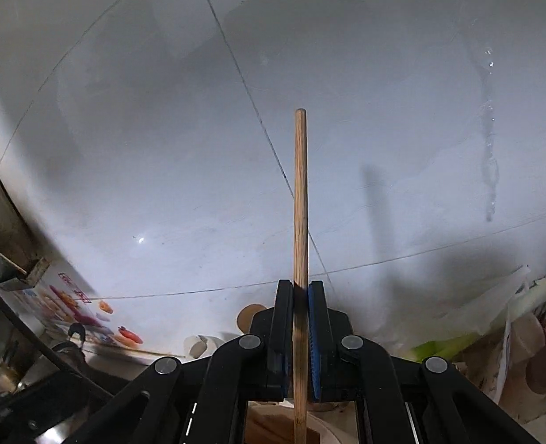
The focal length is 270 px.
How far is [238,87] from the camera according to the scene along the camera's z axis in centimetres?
16.1

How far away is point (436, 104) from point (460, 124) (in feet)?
0.08

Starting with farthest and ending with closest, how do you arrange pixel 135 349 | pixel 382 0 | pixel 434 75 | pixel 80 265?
pixel 135 349, pixel 80 265, pixel 434 75, pixel 382 0

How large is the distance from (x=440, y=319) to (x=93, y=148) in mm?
391

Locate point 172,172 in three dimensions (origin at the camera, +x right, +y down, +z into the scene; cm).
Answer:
(-8.3, -4.0, 21.1)

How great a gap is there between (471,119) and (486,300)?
0.619 feet

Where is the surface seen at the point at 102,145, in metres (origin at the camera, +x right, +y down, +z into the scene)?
(-0.156, -0.067, 0.206)

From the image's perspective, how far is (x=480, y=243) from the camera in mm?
198

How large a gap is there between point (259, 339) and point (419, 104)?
0.529ft

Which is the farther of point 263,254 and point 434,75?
point 263,254

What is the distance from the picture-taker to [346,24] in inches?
4.91

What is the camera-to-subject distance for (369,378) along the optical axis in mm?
59

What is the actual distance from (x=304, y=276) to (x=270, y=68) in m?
0.12

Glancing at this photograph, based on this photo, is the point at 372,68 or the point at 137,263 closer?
the point at 372,68

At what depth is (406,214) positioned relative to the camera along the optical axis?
0.647ft

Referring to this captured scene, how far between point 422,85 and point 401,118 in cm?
2.7

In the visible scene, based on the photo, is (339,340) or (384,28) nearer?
(339,340)

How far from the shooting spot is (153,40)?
0.478 feet

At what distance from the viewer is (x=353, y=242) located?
0.22 m

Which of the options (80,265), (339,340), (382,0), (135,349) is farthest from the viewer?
(135,349)

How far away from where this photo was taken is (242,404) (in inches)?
2.47

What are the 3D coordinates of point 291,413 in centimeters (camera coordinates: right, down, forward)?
(1.1, 15.7, 18.5)

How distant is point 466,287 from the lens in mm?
234
